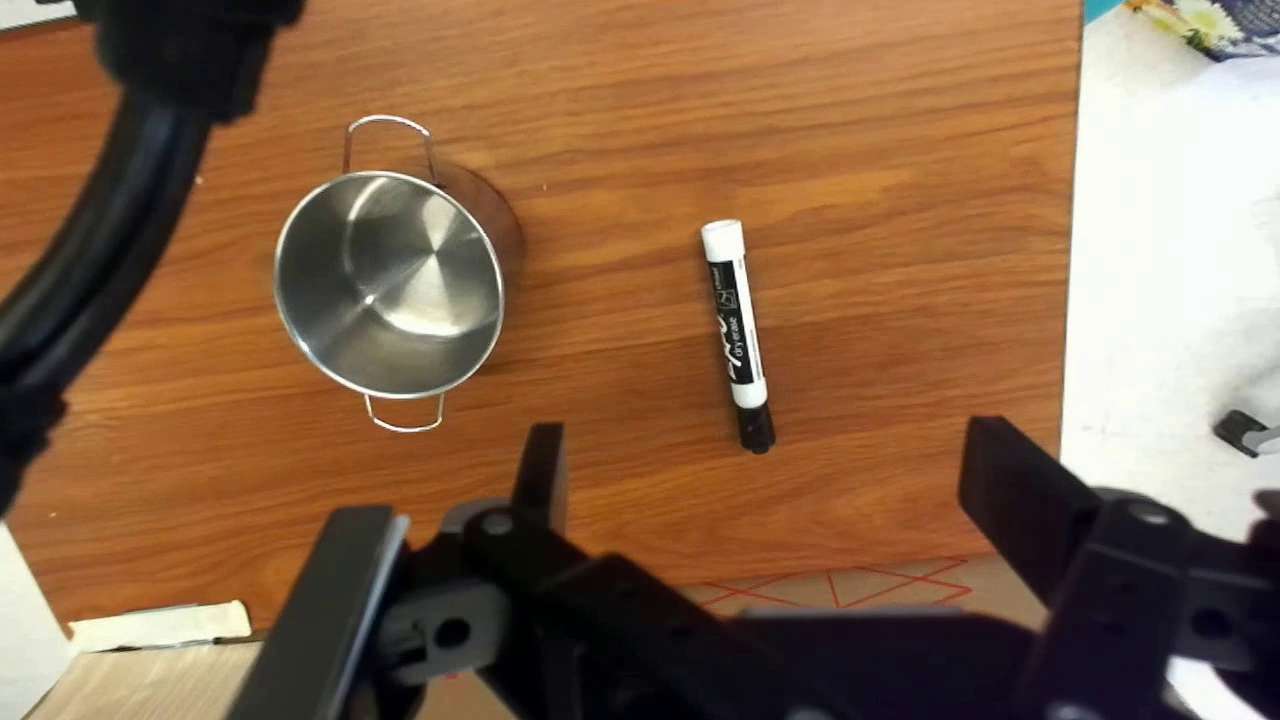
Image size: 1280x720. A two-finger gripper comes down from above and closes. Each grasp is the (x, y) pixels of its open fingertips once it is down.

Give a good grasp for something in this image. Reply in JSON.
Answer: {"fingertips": [[392, 309], [401, 416]]}

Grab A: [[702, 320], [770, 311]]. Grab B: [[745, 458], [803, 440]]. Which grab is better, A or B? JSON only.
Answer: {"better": "A", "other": "slips"}

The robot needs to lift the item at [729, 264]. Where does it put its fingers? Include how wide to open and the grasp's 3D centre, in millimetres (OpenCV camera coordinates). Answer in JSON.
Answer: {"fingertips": [[701, 346], [778, 332]], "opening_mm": 39, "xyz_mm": [49, -11, 365]}

